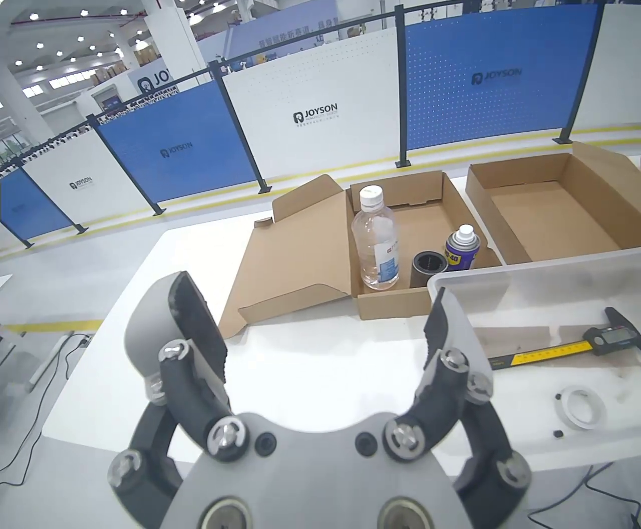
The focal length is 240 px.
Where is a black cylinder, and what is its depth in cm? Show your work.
Location: (422, 268)
Edges: (411, 269), (445, 269)
Size in pixels = 445 − 411 = 34 px
Actual size ≈ 4.7 cm
Depth = focal length × actual size ÷ size in pixels = 240 × 4.7 ÷ 34 = 33.2 cm
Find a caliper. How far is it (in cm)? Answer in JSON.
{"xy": [552, 350], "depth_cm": 29.4}
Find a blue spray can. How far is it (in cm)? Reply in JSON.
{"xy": [461, 249], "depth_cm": 33.2}
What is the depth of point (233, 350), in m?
0.419
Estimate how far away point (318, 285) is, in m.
0.349
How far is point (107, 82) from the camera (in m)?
2.208
